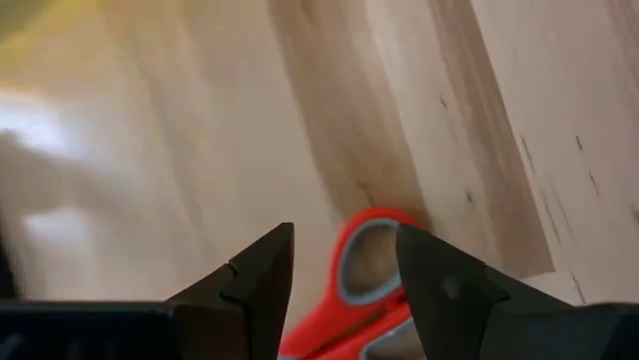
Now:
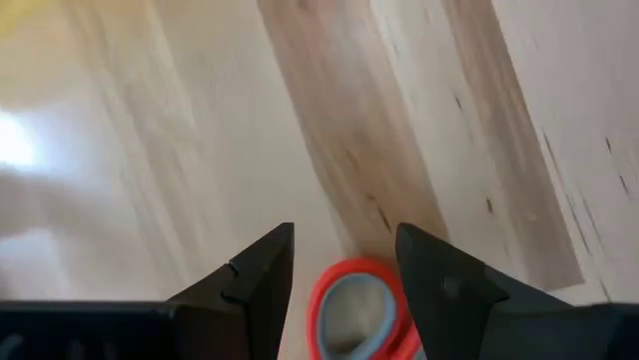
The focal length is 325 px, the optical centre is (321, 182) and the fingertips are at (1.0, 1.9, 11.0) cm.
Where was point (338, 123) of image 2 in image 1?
[337, 121]
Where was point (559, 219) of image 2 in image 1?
[534, 214]
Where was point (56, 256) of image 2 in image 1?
[84, 233]
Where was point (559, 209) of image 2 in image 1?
[535, 205]
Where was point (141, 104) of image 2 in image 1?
[164, 100]
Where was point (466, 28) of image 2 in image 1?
[451, 36]
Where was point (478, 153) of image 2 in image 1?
[461, 153]
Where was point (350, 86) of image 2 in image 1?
[348, 88]
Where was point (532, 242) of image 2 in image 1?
[508, 232]
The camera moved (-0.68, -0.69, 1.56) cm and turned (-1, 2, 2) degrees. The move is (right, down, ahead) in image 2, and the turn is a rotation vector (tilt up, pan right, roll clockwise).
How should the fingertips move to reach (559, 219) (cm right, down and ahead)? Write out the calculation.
Match in image 1: (534, 214)
Lens distortion: small
Without the rotation = (534, 214) rotated by (1, -2, -2) degrees = (519, 201)
Shift in x = 519 - 559 = -40 px
Pixels from centre = 519 - 321 = 198 px
Depth = (focal length * move right - pixels from centre * move ahead) / shift = (325 * (-0.68) - 198 * 1.56) / (-40) = (-221 - 308.88) / (-40) = -529.88 / (-40) = 13.2 cm
Right of the camera = (x - centre x) * depth / focal length = (559 - 321) * 13.2 / 325 = 9.7 cm
Down from the camera = (y - centre y) * depth / focal length = (219 - 182) * 13.2 / 325 = 1.5 cm
Offset = (right, down, depth) - fingertips = (9.7, 1.5, 13.2) - (1.0, 1.9, 11.0) = (8.7, -0.4, 2.2) cm
If I closed now, would that point be between the fingertips? no
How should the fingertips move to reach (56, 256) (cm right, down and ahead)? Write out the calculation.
Match in image 1: (84, 233)
Lens distortion: small
Without the rotation = (84, 233) rotated by (1, -2, -2) degrees = (69, 237)
Shift in y = 237 - 256 = -19 px
Pixels from centre = 237 - 182 = 55 px
Depth = (focal length * move down - pixels from centre * move ahead) / shift = (325 * (-0.69) - 55 * 1.56) / (-19) = (-224.25 - 85.8) / (-19) = -310.05 / (-19) = 16.3 cm
Right of the camera ~ -13.5 cm
Down from the camera ~ 3.8 cm
Offset = (right, down, depth) - fingertips = (-13.5, 3.8, 16.3) - (1.0, 1.9, 11.0) = (-14.5, 1.9, 5.3) cm
If I closed now, would that point be between the fingertips? no
